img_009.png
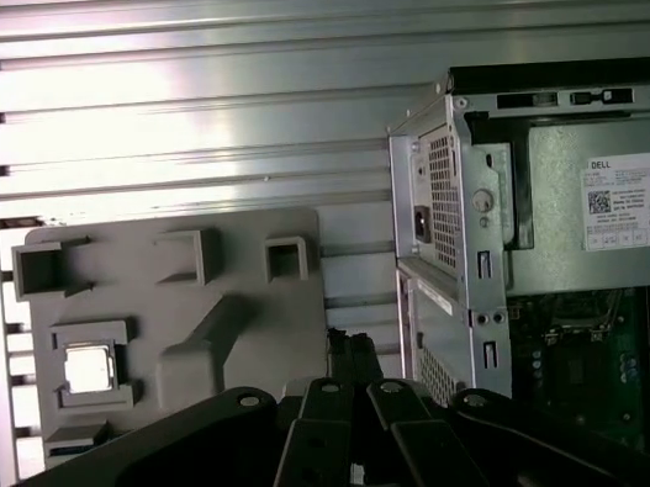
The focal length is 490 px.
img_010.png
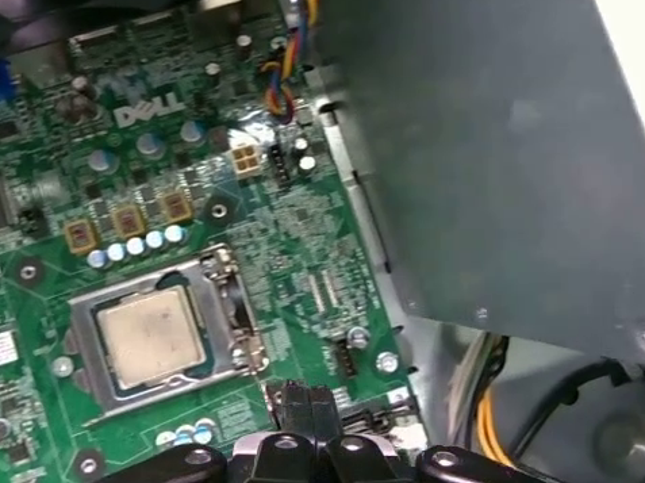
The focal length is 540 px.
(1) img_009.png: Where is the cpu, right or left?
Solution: Left.
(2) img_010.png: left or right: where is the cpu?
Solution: Left.
